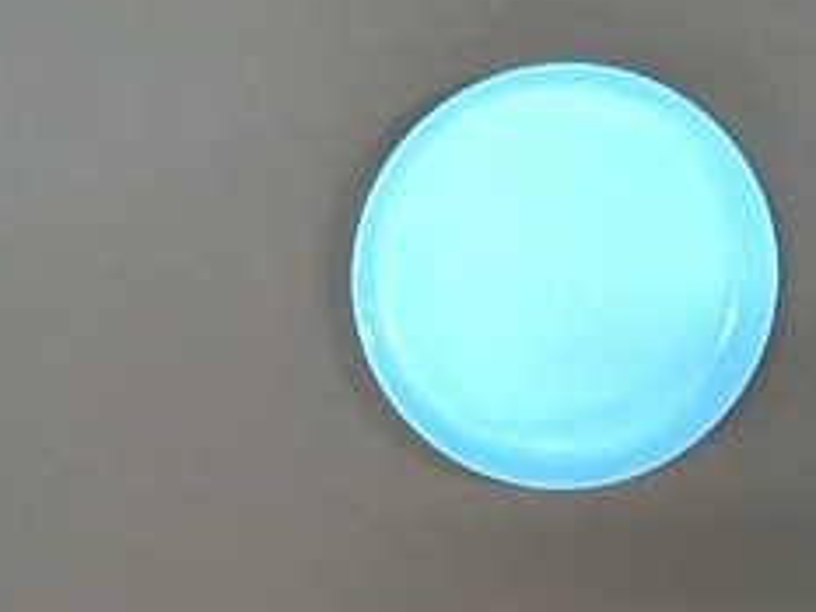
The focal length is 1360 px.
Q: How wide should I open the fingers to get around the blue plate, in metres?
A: 0.187 m
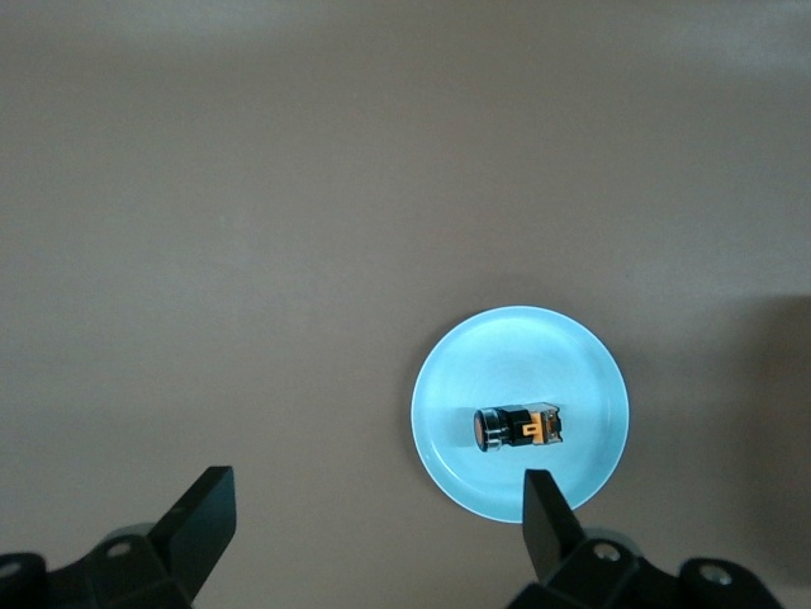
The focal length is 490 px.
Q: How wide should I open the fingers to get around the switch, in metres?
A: 0.030 m
